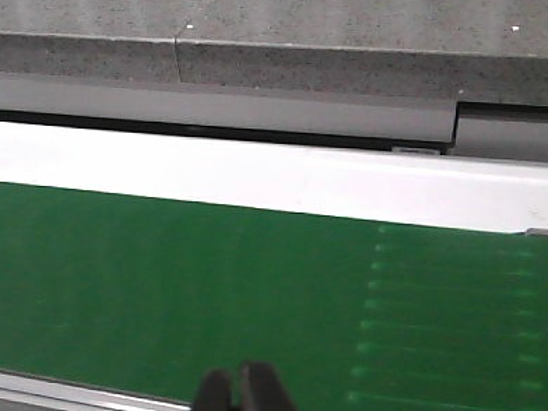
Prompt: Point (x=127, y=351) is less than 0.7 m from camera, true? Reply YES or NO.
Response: YES.

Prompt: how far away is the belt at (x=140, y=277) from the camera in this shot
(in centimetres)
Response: Estimated at 37.4 cm.

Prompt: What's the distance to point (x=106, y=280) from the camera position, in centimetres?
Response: Somewhere near 37.4 cm.

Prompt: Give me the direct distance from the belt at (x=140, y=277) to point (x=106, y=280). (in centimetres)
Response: I get 1.9 cm.

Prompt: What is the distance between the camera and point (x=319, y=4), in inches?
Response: Roughly 24.1 in from the viewpoint.

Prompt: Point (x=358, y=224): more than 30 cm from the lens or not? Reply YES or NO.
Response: YES.

